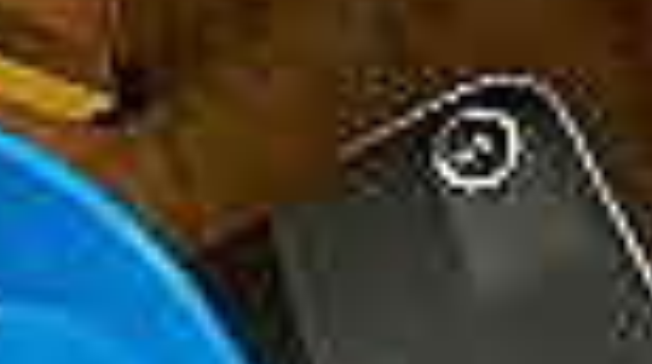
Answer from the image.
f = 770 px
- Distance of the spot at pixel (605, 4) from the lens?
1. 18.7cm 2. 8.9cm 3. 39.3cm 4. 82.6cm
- 4
